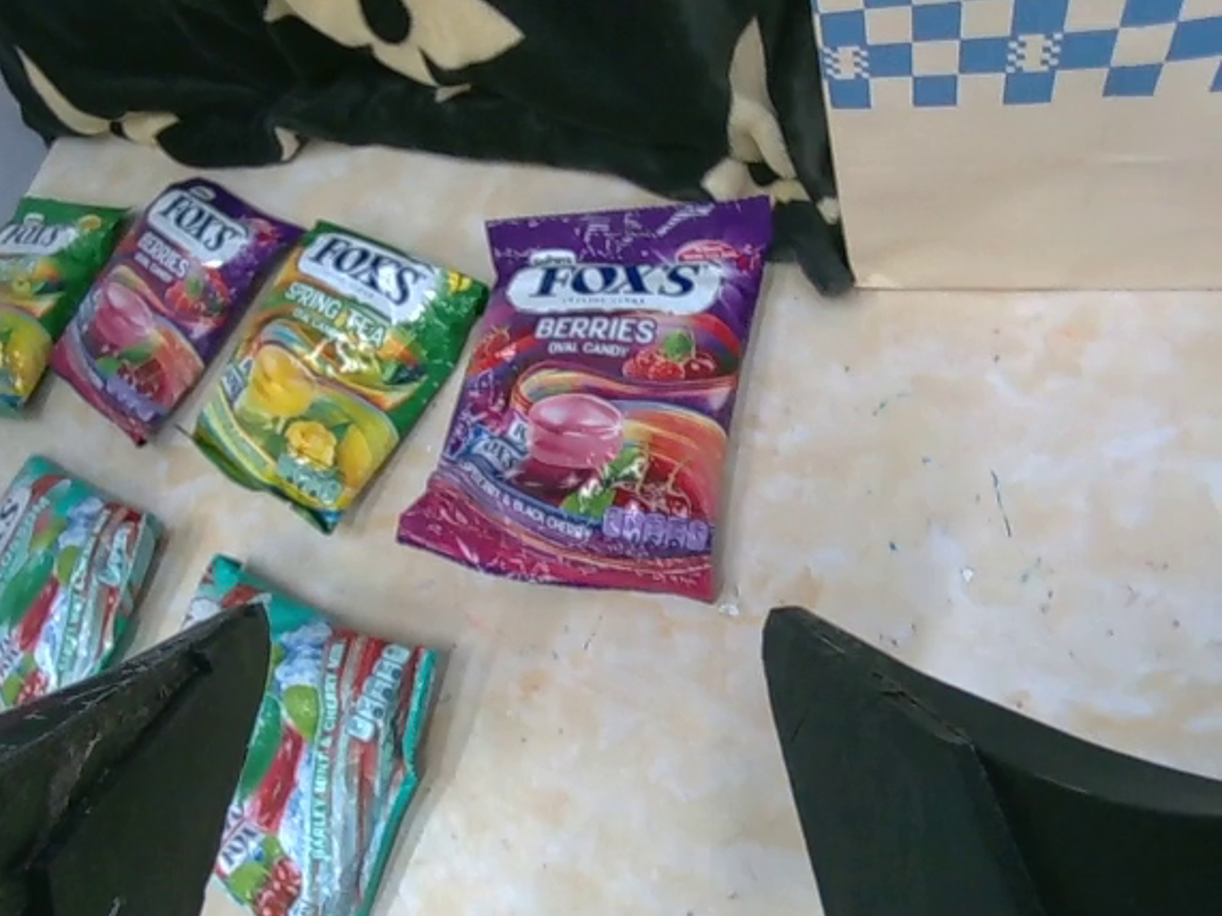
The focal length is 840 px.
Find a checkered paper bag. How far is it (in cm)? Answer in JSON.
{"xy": [1030, 127], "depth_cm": 23.8}
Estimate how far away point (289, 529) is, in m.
0.43
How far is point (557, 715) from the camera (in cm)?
33.6
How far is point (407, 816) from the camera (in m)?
0.35
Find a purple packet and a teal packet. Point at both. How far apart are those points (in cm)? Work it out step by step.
Purple packet: at (159, 313), depth ≈ 49.8 cm
Teal packet: at (31, 613), depth ≈ 45.3 cm
Offset in the image plane ≈ 18.1 cm
Depth offset = 49.8 - 45.3 = 4.5 cm
Distance = √(offset in the image plane² + depth offset²) = √(18.1² + 4.5²) = 18.7 cm
